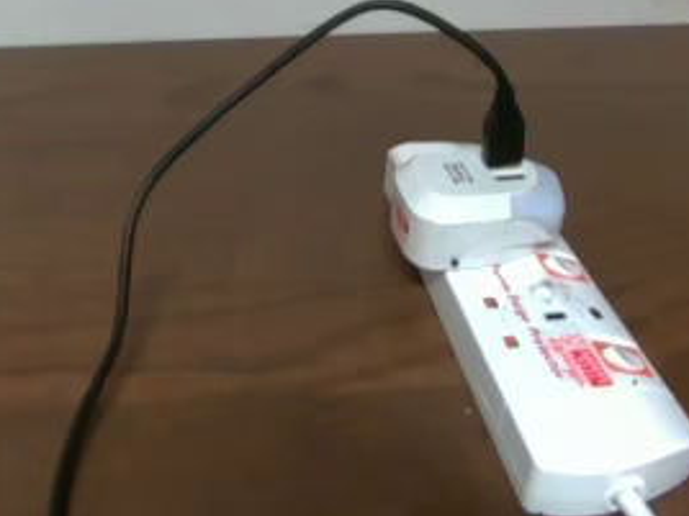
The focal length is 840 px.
What does the socket near 559,360 measure across? Reply in plain English.
The width across the socket near 559,360 works out to 0.064 m.
Tell me the distance between the camera and the socket near 559,360. Reply in plain English.
The depth of the socket near 559,360 is 0.303 m.
